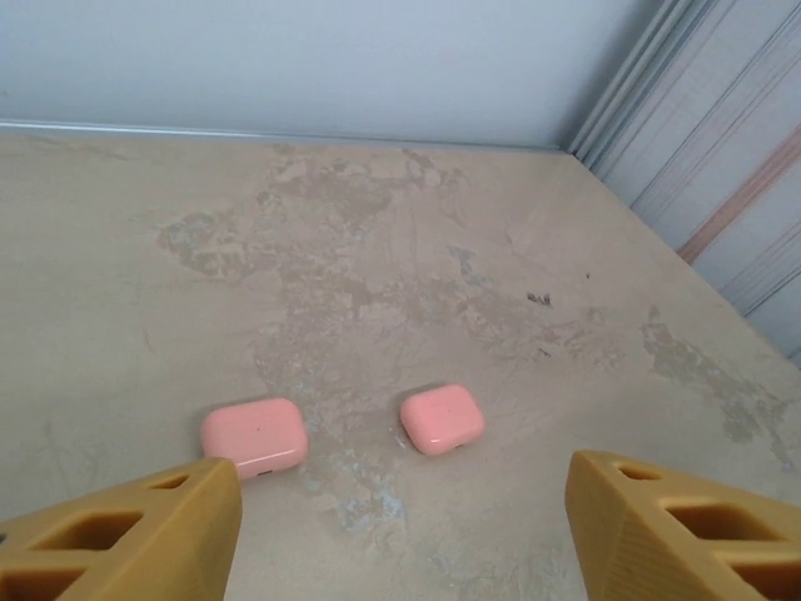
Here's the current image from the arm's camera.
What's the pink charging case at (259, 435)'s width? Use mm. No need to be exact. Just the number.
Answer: 58
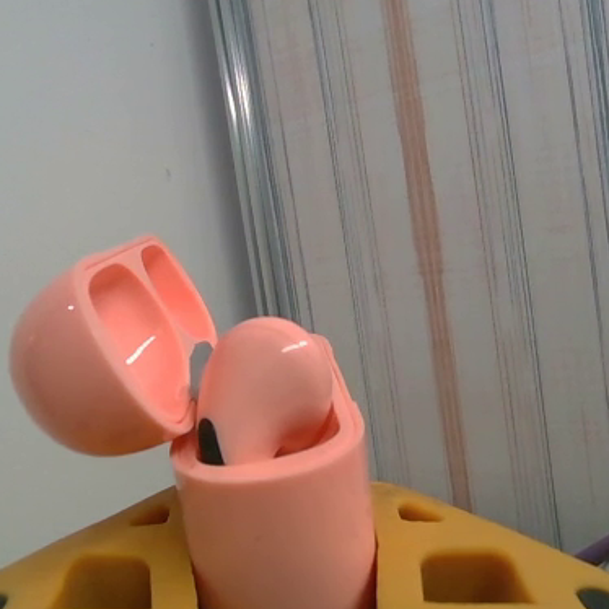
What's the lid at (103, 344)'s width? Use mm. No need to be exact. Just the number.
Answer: 23
